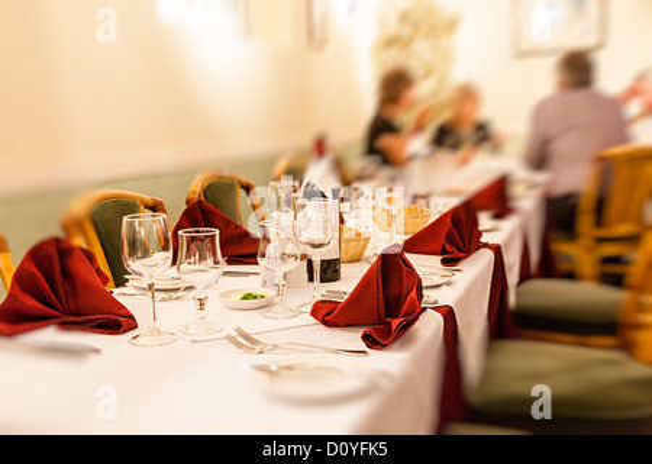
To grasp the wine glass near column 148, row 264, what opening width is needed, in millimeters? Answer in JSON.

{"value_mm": 68}

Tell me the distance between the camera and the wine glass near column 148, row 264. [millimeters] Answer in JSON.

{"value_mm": 1243}

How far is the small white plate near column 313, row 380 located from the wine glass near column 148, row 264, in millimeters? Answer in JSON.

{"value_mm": 338}

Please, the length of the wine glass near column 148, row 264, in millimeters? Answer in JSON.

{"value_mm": 195}

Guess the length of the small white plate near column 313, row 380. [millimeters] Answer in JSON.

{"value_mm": 153}

